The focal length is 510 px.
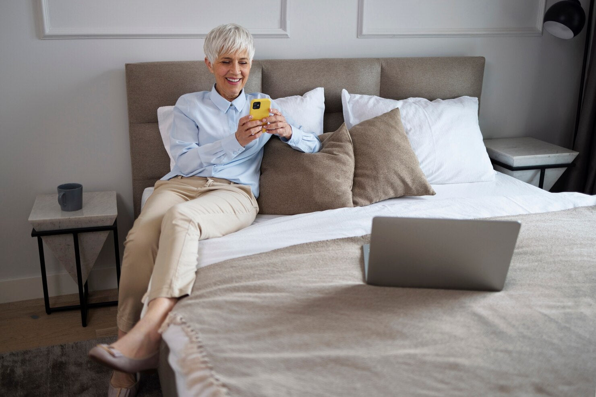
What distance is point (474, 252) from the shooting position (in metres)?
1.36

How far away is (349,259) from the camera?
166 cm

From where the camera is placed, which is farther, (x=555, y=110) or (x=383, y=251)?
(x=555, y=110)

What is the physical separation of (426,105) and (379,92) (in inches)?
11.0

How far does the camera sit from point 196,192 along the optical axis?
2113mm

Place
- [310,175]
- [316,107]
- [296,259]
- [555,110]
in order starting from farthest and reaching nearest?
[555,110] > [316,107] > [310,175] > [296,259]

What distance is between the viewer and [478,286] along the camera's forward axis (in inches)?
57.7

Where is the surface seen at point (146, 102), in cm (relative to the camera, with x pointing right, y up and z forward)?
(-73, 46, 246)

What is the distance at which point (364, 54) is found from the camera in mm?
2842

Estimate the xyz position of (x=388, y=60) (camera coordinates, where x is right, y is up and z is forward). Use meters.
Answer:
(0.50, 0.75, 2.78)

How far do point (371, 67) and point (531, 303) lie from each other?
1674mm

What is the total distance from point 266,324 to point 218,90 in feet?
4.19

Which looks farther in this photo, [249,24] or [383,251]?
[249,24]

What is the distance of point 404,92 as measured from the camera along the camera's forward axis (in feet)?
9.19

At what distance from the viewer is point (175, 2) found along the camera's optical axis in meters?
2.47

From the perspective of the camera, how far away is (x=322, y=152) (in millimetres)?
2252

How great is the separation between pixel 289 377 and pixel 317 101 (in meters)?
1.69

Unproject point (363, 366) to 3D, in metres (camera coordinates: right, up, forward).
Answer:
(0.15, -0.38, 1.16)

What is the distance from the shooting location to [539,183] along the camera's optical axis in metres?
2.91

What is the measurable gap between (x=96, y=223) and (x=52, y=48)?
848 mm

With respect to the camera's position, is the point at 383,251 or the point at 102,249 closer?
the point at 383,251

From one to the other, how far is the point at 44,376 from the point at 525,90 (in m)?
3.04

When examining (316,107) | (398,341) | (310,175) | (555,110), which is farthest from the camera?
(555,110)
